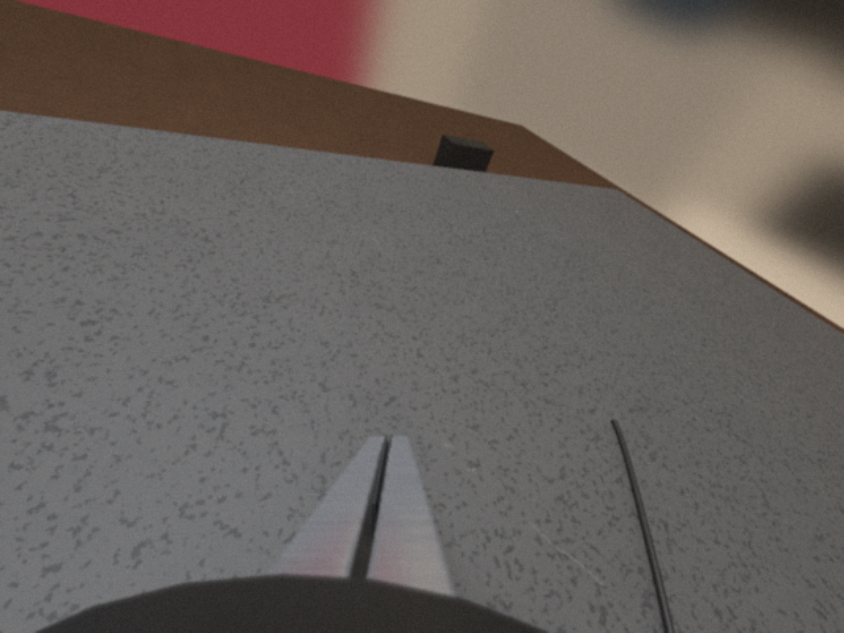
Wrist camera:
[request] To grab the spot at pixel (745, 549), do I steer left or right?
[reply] Right
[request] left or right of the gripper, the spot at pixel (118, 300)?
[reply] Left
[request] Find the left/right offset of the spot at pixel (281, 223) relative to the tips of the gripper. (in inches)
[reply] Left 3.8 inches
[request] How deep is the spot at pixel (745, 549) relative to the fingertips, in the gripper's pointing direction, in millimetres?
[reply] About 51 millimetres
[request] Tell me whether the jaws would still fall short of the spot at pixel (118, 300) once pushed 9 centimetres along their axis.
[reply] No
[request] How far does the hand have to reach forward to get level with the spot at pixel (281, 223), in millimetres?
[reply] About 166 millimetres
